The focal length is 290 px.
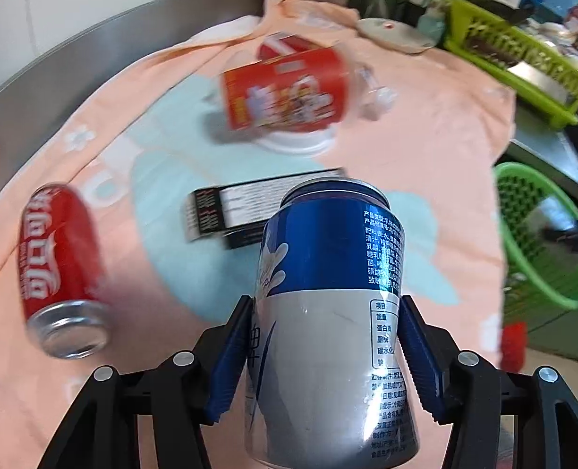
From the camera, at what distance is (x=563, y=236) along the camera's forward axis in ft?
0.791

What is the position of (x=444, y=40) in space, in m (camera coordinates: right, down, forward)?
(0.359, -0.472, 0.513)

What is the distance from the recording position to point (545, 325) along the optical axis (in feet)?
2.199

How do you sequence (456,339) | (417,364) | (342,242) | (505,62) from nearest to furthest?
(417,364)
(342,242)
(456,339)
(505,62)

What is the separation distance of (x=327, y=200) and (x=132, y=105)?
309 mm

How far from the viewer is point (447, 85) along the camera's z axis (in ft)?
1.380

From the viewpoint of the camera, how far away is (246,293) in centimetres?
19.4

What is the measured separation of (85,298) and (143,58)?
33.7 cm

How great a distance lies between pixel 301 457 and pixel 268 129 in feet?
0.853

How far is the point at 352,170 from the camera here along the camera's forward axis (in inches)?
10.63

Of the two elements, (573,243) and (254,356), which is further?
(573,243)

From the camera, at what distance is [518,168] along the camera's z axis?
0.373 meters

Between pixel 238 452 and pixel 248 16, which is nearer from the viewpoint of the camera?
pixel 238 452

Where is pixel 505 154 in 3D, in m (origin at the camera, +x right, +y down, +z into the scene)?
(0.381, -0.143, 0.400)

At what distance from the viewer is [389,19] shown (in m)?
0.593

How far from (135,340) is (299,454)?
0.470ft

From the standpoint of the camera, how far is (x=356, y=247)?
0.108 metres

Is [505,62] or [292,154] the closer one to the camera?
[292,154]

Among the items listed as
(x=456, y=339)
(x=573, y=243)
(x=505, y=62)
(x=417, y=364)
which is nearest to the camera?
(x=417, y=364)

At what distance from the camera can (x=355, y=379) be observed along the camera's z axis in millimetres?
80

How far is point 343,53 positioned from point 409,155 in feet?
0.445

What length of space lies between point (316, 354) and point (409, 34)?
29.67 inches

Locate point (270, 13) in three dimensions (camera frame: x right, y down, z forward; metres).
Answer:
(-0.054, -0.459, 0.481)
